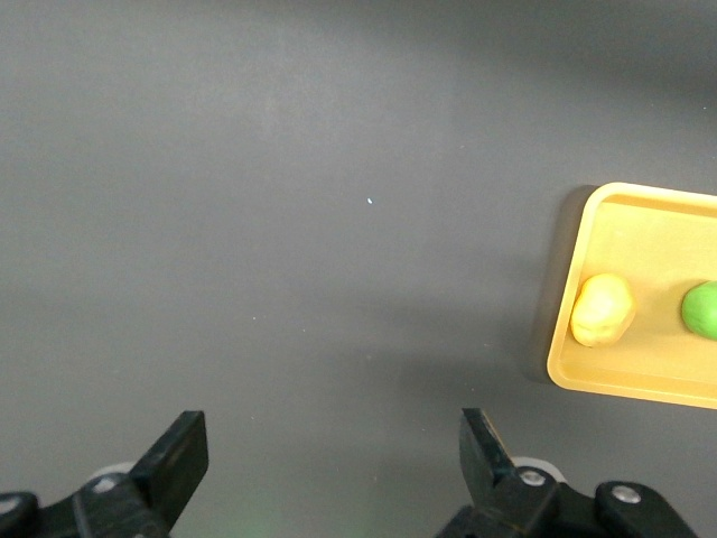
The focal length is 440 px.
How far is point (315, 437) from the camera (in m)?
0.608
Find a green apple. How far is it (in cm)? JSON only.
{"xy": [700, 299], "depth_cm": 52.4}
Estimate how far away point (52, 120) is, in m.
0.526
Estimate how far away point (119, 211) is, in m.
0.547
